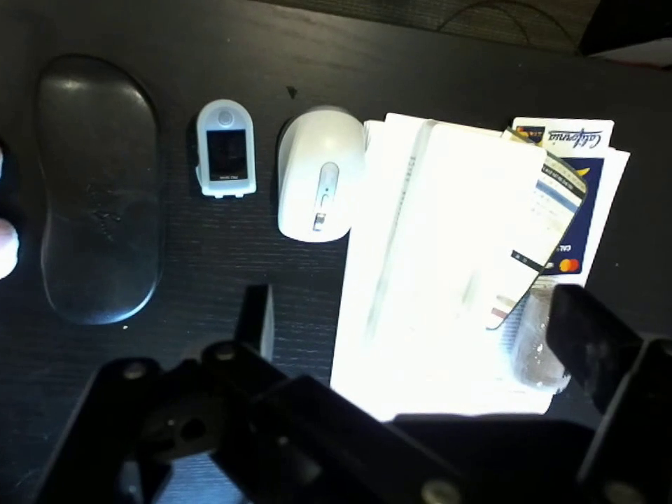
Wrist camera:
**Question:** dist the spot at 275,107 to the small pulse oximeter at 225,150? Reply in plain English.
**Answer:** Straight-line distance, the spot at 275,107 to the small pulse oximeter at 225,150: 56 mm.

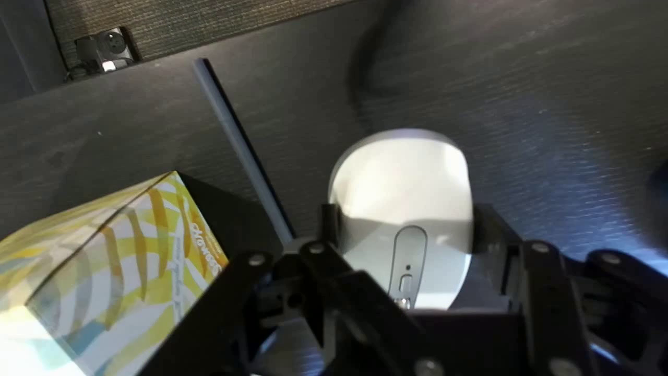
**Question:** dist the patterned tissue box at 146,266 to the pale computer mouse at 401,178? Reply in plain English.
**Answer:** Straight-line distance, the patterned tissue box at 146,266 to the pale computer mouse at 401,178: 135 mm.

